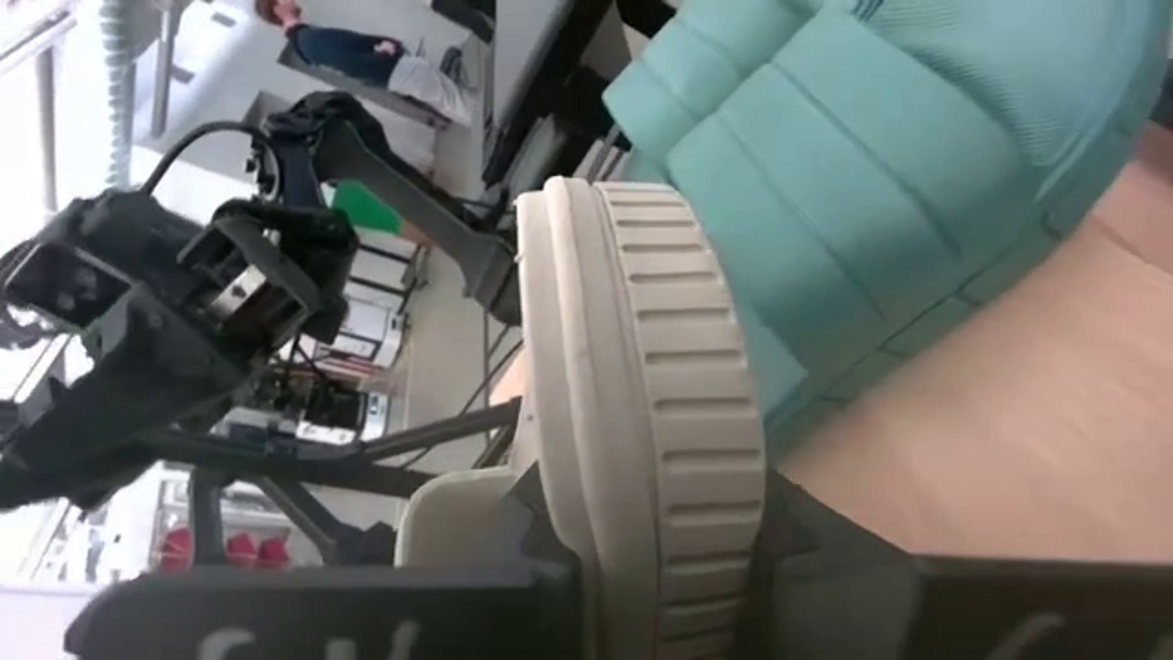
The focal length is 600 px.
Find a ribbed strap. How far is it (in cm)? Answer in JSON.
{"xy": [640, 404], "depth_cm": 6.8}
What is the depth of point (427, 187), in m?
0.589
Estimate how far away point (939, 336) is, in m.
0.177
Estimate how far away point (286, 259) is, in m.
0.278
